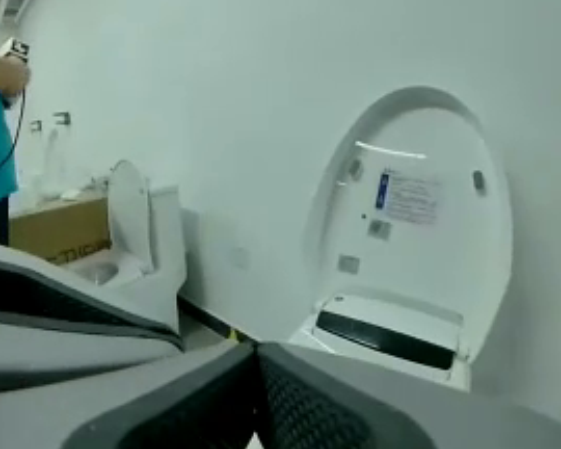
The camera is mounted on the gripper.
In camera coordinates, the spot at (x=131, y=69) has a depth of 54.9 in.
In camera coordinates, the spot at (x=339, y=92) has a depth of 31.0 in.
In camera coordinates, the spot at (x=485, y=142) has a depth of 22.0 in.
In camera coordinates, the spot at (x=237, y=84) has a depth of 39.3 in.
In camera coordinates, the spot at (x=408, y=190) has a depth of 25.8 in.
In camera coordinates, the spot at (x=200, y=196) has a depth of 49.6 in.
